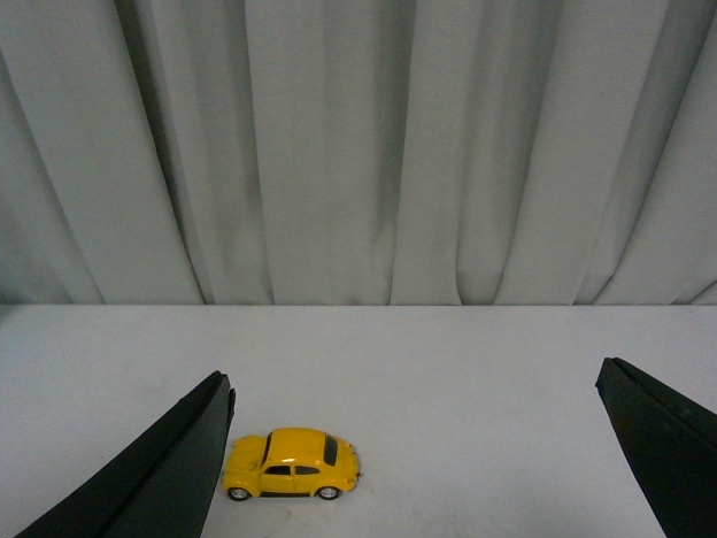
**Check if pixel (665, 425) is closer to camera than the yellow beetle toy at (291, 463).**
yes

**Check if pixel (405, 37) is closer to camera than pixel (359, 215).**
yes

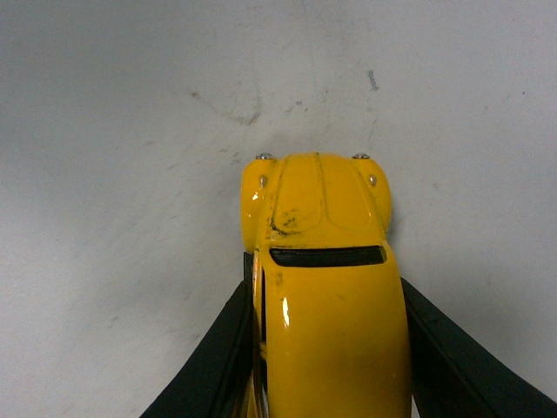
**Check if the toy at (322, 288) is closer to camera than pixel (177, 176).**
yes

**Check if pixel (246, 246) is closer to camera than pixel (321, 119).**
yes

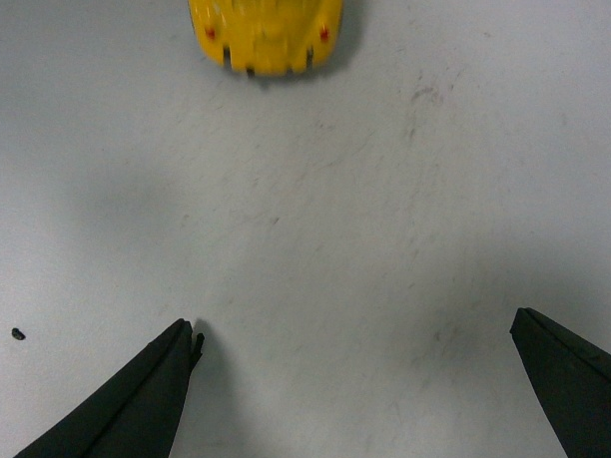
**Check if the toy car at (266, 33) is closer to camera than pixel (442, 76).**
yes

**Check if pixel (576, 217) is closer to camera than pixel (532, 338).**
no

